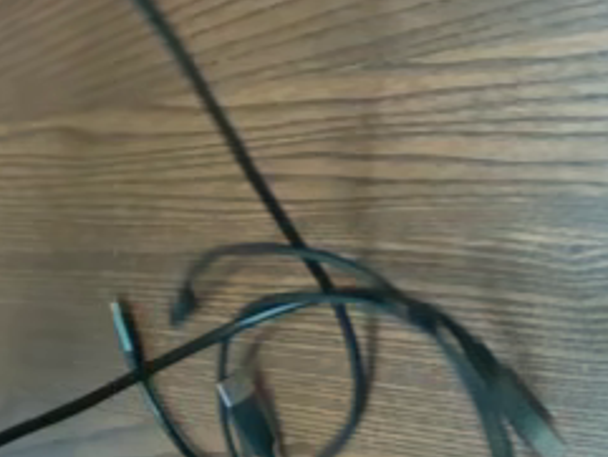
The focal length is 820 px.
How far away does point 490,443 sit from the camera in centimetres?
31.8

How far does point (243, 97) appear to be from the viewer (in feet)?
1.194

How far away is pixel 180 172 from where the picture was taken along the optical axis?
1.295 feet

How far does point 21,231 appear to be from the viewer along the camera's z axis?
0.477 meters

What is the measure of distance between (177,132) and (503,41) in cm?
16.6

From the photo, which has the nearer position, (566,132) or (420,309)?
(566,132)

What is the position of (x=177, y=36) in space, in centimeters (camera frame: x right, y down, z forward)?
(-5.7, -8.7, 38.2)

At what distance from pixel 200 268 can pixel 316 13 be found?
0.135 meters

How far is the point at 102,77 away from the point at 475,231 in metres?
0.211

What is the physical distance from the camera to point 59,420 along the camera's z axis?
487 millimetres

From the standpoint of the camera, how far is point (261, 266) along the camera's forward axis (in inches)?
14.73

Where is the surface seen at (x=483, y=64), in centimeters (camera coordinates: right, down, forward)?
(6.5, -5.9, 29.5)

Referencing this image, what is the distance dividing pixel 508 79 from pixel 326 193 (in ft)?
0.302

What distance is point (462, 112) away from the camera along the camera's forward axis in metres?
0.303

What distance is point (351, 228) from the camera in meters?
0.341

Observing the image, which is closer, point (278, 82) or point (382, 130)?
point (382, 130)

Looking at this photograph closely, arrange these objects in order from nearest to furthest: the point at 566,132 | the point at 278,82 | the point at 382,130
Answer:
the point at 566,132 → the point at 382,130 → the point at 278,82

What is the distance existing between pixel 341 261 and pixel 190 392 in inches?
4.81

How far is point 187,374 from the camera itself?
415 mm

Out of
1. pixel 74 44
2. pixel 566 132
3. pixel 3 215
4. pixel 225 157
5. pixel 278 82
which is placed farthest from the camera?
pixel 3 215

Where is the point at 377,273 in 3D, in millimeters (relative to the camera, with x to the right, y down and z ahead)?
(31, 19, 337)

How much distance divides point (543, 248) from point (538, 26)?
0.078m

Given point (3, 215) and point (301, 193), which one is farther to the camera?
point (3, 215)
